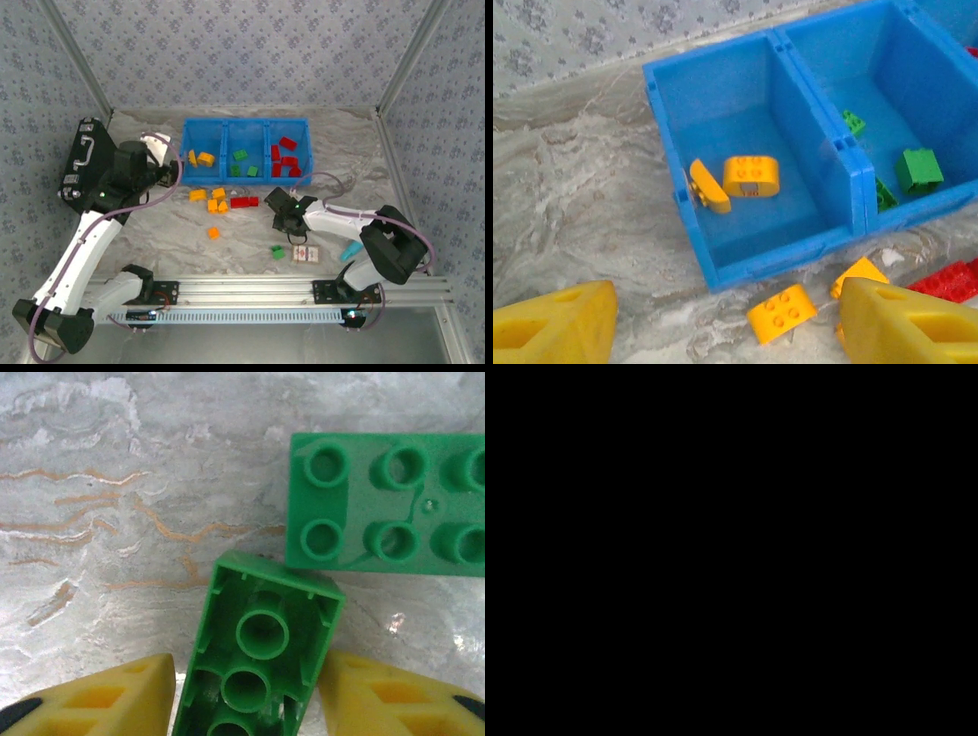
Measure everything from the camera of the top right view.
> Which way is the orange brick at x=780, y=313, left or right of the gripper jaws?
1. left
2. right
2
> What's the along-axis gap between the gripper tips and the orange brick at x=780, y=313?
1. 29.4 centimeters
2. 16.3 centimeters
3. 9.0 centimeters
2
